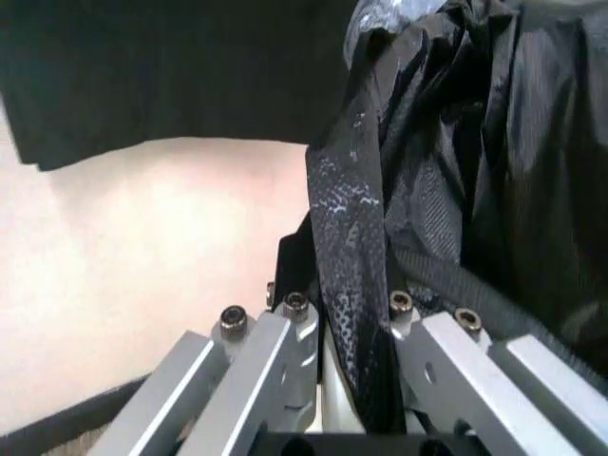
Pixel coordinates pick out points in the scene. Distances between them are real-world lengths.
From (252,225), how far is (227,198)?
57 millimetres

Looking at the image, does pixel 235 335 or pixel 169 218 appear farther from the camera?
pixel 169 218

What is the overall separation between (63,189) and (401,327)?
0.334 metres

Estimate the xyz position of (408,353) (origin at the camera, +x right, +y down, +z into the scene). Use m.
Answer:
(0.030, 0.026, 0.086)

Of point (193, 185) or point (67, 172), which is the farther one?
point (193, 185)

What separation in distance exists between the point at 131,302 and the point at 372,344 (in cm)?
39.0

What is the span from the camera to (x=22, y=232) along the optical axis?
0.292m

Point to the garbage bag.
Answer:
[456,161]

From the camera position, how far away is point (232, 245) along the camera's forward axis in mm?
438

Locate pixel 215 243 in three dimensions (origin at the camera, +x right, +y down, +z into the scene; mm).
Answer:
(-118, 13, 419)

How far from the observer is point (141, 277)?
385 mm

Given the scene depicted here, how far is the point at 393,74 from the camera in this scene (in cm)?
13.3

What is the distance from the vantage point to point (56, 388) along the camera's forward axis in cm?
39.7

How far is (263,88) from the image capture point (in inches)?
11.88

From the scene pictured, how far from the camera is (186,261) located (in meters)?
0.410

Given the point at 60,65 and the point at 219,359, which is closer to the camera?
the point at 219,359

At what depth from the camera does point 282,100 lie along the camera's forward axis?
31.4cm

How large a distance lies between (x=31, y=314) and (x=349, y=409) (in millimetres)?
396
